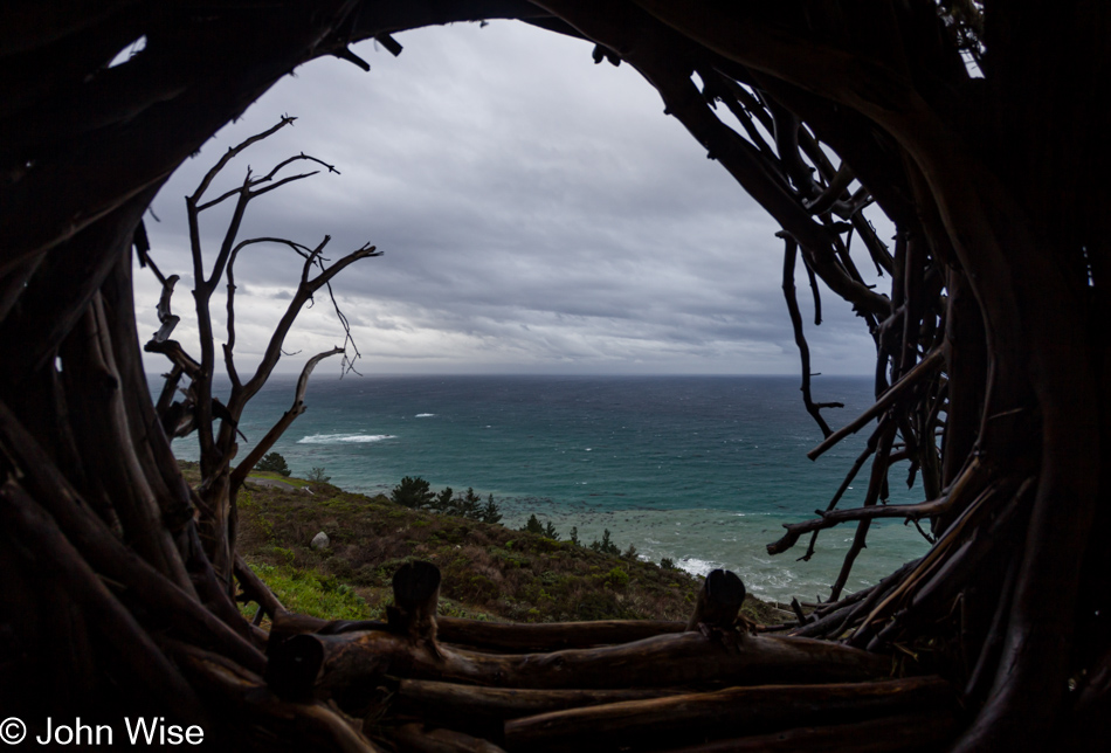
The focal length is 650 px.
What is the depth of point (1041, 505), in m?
1.618
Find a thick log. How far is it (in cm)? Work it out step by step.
Position in the image: (561, 668)
Endpoints: (267, 668), (889, 663)
Size in pixels = sqrt((889 - 267)^2 + (668 - 663)^2) = 622 px
True size: about 160.0 cm
Distance = focal length * true size / size in pixels = 650 * 160.0 / 622 = 167.2 cm
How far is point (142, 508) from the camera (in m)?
1.613
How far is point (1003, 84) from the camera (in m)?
1.612
